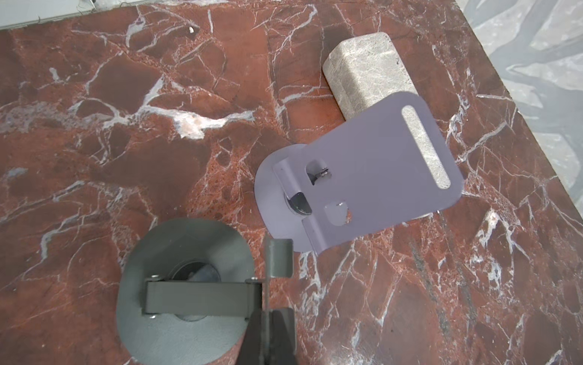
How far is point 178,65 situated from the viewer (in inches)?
7.59

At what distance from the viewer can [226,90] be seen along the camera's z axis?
0.206 metres

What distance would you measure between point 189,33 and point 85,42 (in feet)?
0.245

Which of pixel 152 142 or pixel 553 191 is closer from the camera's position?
pixel 152 142

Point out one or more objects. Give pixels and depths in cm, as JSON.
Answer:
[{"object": "grey stand", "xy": [159, 330], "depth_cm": 13.9}, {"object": "stone block", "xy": [367, 69], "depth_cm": 23.1}]

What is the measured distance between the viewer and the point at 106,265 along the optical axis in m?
0.146

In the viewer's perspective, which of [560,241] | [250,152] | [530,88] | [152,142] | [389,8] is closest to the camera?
[152,142]

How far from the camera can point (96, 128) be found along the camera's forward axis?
159 millimetres

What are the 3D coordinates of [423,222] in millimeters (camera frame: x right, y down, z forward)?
(132, 37, 269)

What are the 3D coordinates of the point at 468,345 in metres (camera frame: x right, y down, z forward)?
(0.166, 0.145, 0.257)

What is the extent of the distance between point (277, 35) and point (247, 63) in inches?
1.84

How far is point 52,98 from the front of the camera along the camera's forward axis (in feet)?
0.496

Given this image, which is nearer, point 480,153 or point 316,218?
point 316,218

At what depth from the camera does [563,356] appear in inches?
12.32

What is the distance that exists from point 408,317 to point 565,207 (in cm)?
32.7

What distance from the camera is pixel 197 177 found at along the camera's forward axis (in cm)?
18.1

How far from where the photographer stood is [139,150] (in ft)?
0.549

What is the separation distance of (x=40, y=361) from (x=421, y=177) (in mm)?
220
